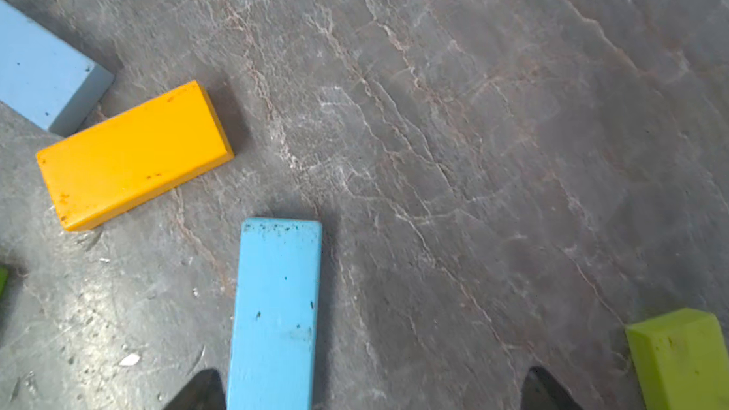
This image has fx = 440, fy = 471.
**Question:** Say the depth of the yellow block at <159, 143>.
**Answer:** The yellow block at <159, 143> has a depth from the camera of 15.9 centimetres.

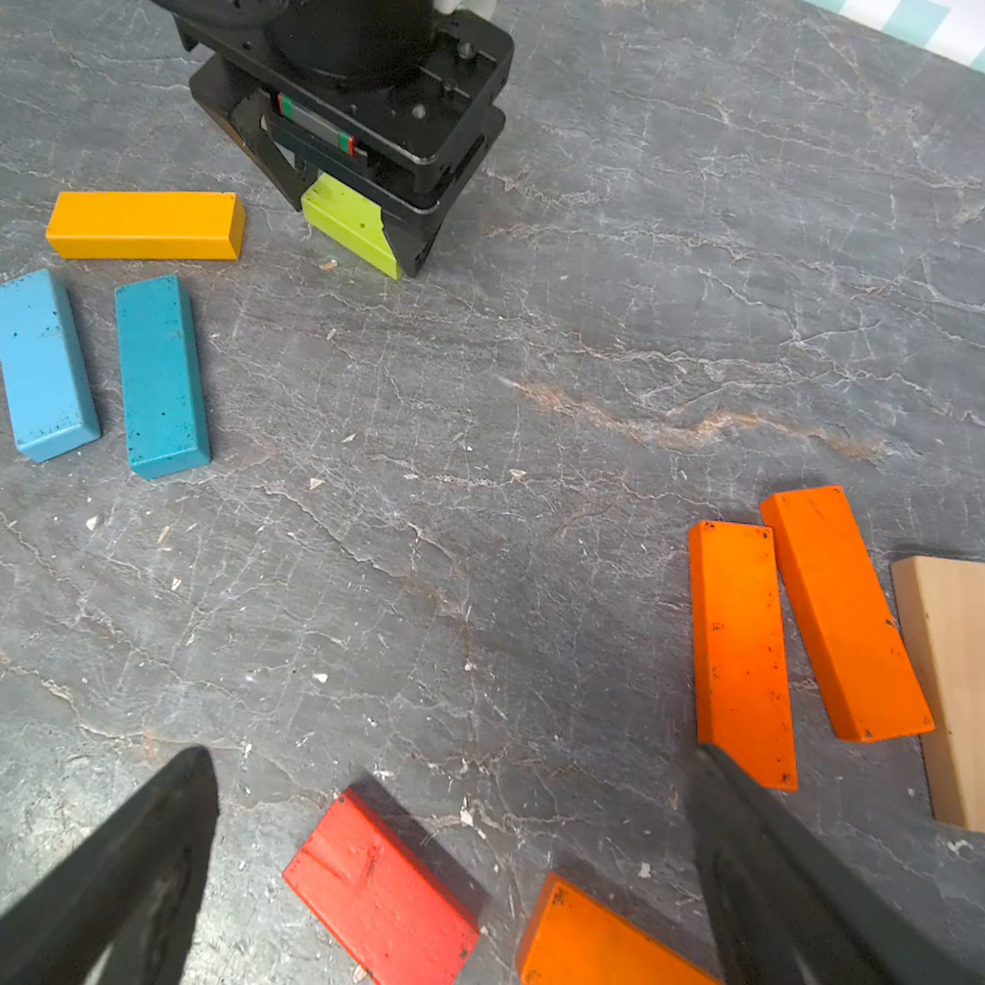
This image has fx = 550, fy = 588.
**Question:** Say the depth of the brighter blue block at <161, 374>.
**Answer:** The brighter blue block at <161, 374> has a depth from the camera of 24.6 centimetres.

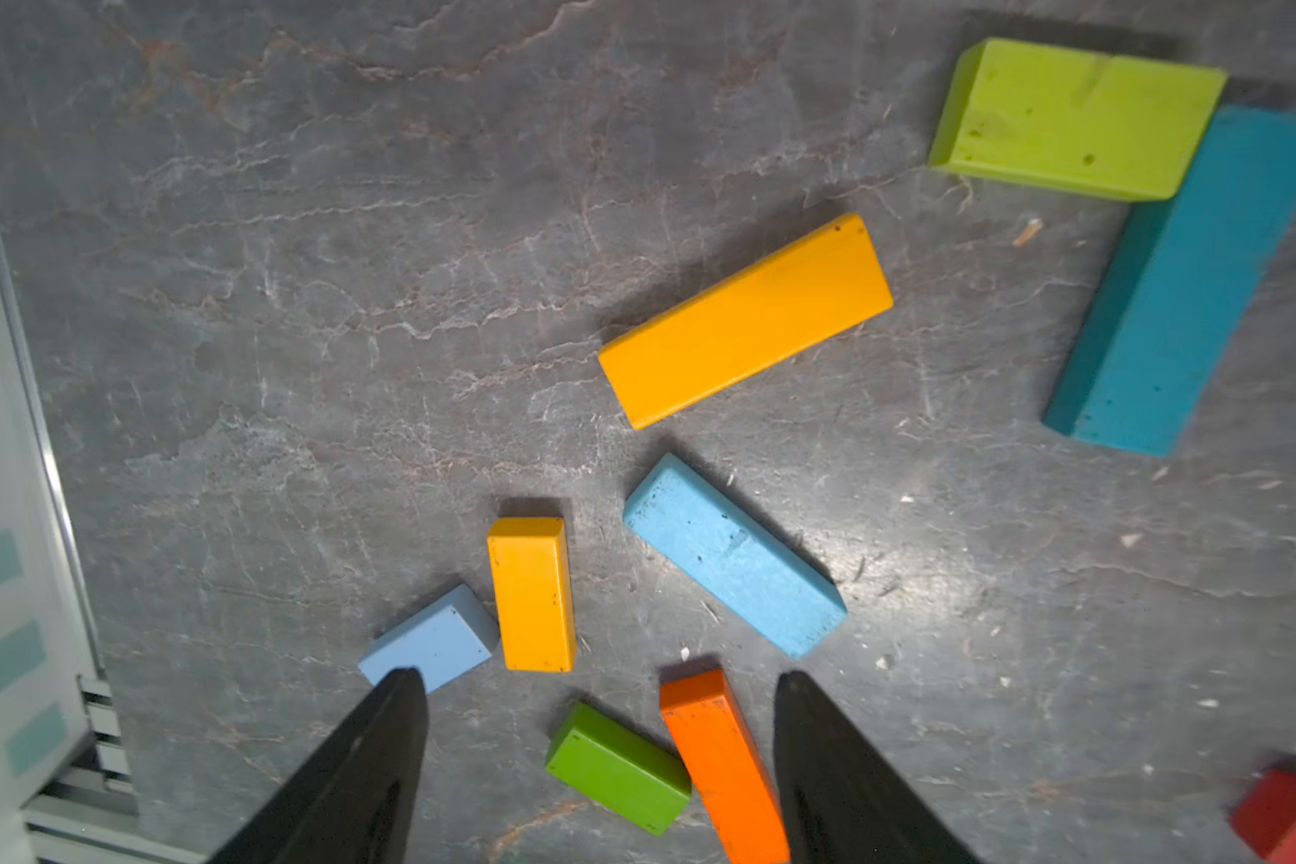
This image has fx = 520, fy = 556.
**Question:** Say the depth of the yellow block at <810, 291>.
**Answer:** The yellow block at <810, 291> has a depth from the camera of 16.0 centimetres.

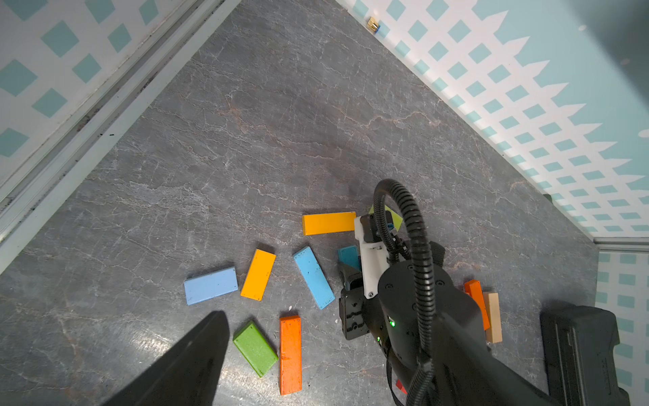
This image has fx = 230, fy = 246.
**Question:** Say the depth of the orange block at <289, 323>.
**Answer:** The orange block at <289, 323> has a depth from the camera of 32.0 centimetres.

